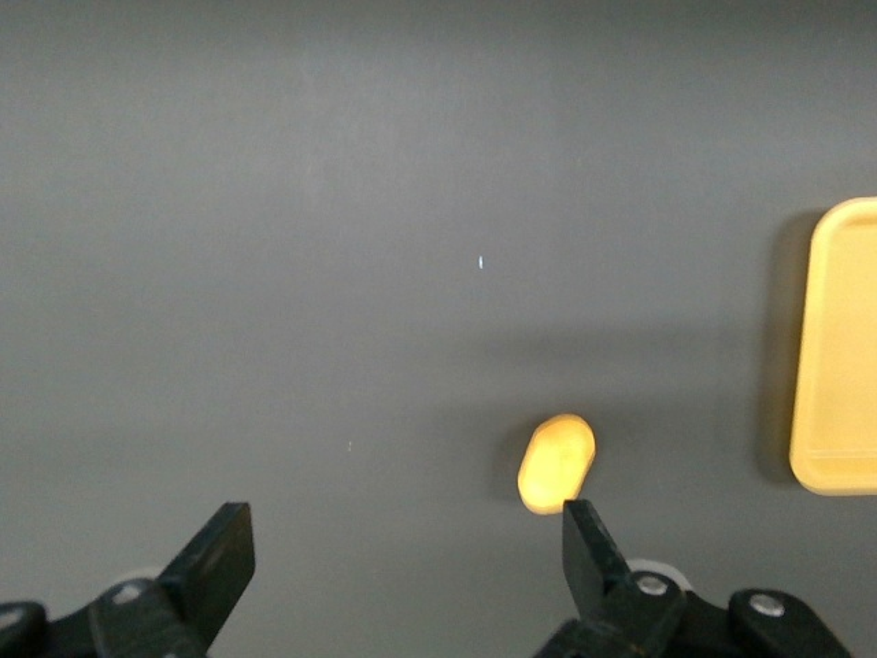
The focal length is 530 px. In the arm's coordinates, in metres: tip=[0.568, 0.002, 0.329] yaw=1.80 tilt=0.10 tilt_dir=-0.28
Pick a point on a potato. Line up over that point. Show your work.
Potato: at (557, 462)
Where the gripper would land: (449, 338)
Error right in the picture ≈ 0.093 m
Error up in the picture ≈ -0.102 m
Picture right, in the arm's axes = (cos(yaw), sin(yaw)) = (cos(1.80), sin(1.80)) = (-0.227, 0.974)
Picture up, in the arm's axes = (-sin(yaw), cos(yaw)) = (-0.974, -0.227)
Move = error right * picture right + error up * picture up = 0.093 * (-0.227, 0.974) + (-0.102) * (-0.974, -0.227) = (0.078, 0.114) m
New position = tip + move = (0.568, 0.002) + (0.078, 0.114) = (0.646, 0.116) m
Distance to move = sqrt(0.078^2 + 0.114^2) = 0.138 m
Already lined up (within 0.02 m)? 0.138 >= 0.02, so no
